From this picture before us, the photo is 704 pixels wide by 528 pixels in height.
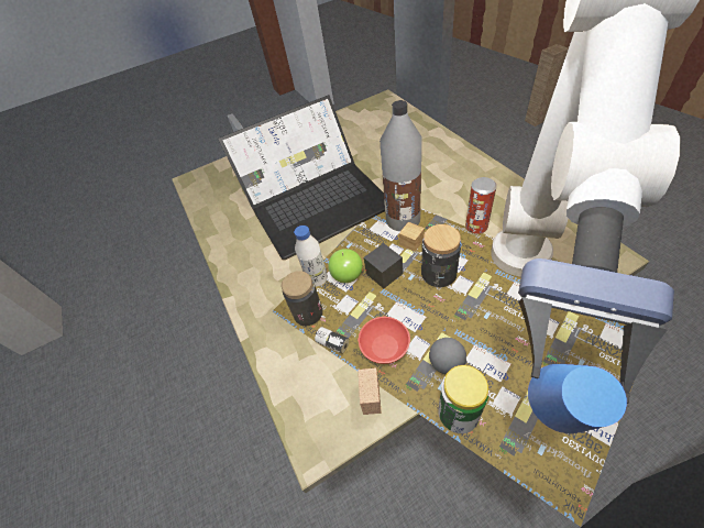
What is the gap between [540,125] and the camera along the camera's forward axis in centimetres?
249.5

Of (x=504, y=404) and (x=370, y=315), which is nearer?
(x=504, y=404)

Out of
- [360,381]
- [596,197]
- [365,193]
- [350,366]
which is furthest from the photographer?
[365,193]

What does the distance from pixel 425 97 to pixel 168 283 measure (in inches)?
73.50

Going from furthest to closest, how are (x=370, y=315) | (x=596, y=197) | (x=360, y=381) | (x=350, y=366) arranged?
(x=370, y=315) > (x=350, y=366) > (x=360, y=381) > (x=596, y=197)

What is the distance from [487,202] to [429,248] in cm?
19.7

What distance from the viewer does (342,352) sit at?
0.753m

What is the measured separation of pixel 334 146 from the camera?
3.613 ft

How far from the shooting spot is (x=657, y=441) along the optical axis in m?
1.297

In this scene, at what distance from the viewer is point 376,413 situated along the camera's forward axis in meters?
0.678

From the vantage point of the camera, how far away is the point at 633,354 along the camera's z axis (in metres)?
0.384

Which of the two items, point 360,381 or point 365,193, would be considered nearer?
point 360,381

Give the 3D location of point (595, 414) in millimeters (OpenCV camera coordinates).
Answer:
(218, 134, 341)

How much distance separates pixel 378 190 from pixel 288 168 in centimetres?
26.1

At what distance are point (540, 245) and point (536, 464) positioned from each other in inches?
16.26

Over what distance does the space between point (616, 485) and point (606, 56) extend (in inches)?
54.43

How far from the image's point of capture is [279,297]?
87.1 centimetres

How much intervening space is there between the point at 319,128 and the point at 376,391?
2.451 feet

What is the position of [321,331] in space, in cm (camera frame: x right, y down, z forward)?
(-6.0, 13.5, 76.3)

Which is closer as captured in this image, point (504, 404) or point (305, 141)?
point (504, 404)

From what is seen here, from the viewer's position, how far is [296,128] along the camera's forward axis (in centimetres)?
105.4

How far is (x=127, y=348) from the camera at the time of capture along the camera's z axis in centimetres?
180.5

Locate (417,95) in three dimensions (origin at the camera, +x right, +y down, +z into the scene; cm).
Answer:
(42.0, -108.2, 244.8)
